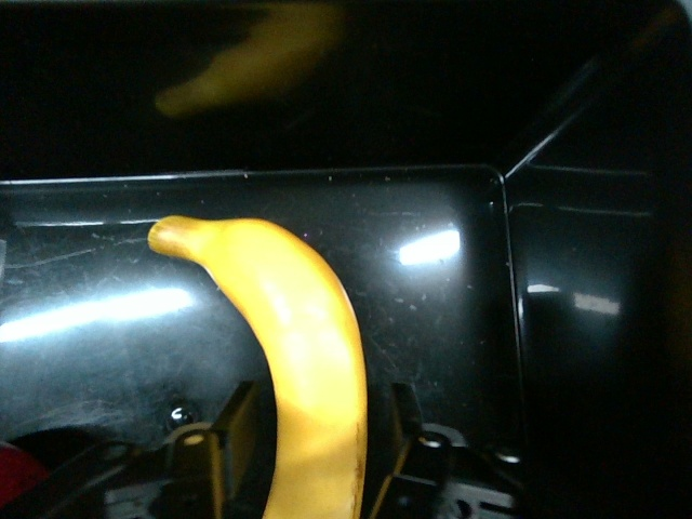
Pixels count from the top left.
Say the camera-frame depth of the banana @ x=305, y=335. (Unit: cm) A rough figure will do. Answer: 14 centimeters
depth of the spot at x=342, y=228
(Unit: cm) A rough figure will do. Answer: 19 centimeters
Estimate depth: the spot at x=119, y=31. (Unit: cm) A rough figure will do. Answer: 11 centimeters
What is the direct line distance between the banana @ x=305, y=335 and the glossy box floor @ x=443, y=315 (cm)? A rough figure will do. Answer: 7 centimeters
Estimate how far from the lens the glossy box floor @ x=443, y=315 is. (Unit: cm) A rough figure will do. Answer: 19 centimeters
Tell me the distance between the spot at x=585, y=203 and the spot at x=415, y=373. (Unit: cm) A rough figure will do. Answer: 10 centimeters
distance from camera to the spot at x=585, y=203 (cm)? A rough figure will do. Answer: 15 centimeters
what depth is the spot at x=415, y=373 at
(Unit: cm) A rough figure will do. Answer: 18 centimeters
